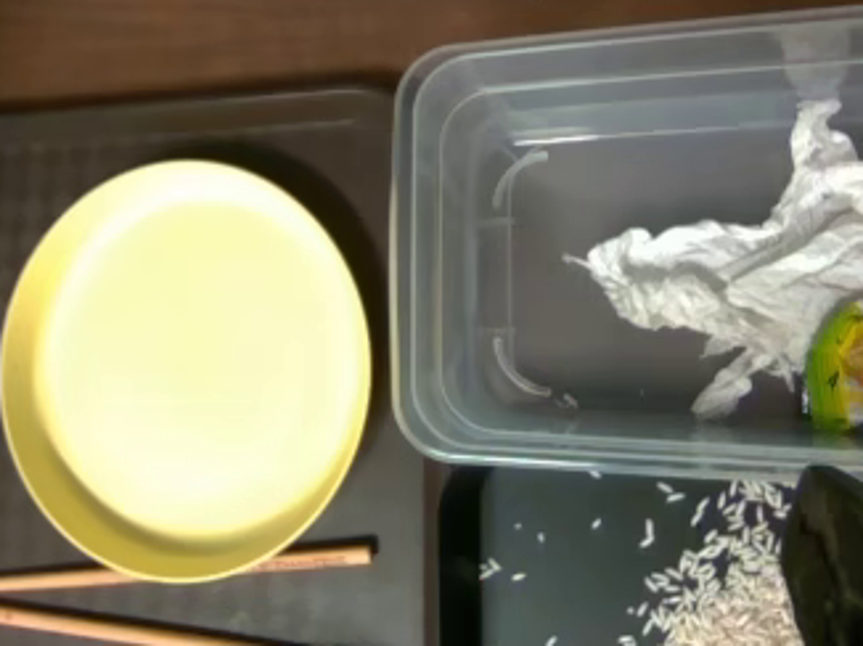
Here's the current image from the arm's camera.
In the direction the fingers point, how far is the plate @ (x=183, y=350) ahead of the jaws?
27.1cm
In the direction the fingers point, how far is the wooden chopstick @ (x=149, y=636) ahead of the jaws?
20.4cm
Where's the wooden chopstick @ (x=149, y=636) relative to the claw, left or right?
Left
Side offset from my fingertips to the plate?
Left 8.0cm
wrist cam says up or down from the gripper axis for the wooden chopstick @ (x=149, y=636)?
Down
